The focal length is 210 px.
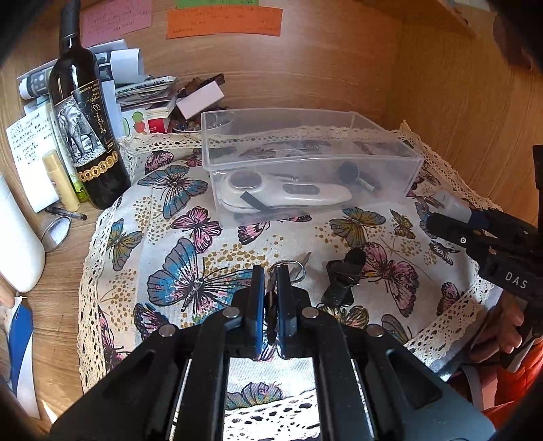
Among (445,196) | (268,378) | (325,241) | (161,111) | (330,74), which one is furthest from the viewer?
(330,74)

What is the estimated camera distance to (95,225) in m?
0.19

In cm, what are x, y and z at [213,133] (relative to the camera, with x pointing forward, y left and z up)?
(28.5, 8.7, 12.7)

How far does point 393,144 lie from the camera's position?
246 mm

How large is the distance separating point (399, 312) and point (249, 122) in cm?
30.9

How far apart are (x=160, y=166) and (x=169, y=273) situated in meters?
0.18

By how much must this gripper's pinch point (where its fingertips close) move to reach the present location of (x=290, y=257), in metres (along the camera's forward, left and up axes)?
(0.051, -0.017, 0.001)

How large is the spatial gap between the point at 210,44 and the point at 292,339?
0.42 meters

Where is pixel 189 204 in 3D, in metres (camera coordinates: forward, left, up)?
(0.215, 0.090, 0.016)

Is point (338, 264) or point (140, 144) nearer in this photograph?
point (338, 264)

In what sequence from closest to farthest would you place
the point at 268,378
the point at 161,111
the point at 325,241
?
the point at 268,378 < the point at 325,241 < the point at 161,111

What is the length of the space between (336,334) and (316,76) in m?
0.46

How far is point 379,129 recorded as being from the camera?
0.869 ft

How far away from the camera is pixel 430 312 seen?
140mm

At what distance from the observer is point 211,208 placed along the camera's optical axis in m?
0.21

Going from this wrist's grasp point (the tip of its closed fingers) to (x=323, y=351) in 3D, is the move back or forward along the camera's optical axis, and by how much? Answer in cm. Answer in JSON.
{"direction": "back", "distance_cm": 7.6}

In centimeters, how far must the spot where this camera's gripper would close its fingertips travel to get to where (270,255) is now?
5.1

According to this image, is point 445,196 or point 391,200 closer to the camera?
point 445,196

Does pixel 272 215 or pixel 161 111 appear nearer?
pixel 272 215

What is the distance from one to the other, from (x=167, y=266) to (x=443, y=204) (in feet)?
0.80

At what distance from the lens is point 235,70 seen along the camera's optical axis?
1.020ft

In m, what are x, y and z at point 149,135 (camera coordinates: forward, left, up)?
(0.239, 0.172, 0.117)

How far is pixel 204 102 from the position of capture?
27.5 centimetres

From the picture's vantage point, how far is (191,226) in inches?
7.69

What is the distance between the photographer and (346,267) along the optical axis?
148 mm

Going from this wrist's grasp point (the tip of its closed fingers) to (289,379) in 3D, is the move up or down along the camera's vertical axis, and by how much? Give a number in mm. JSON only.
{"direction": "down", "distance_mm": 71}

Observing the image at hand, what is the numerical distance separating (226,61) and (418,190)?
0.41 meters
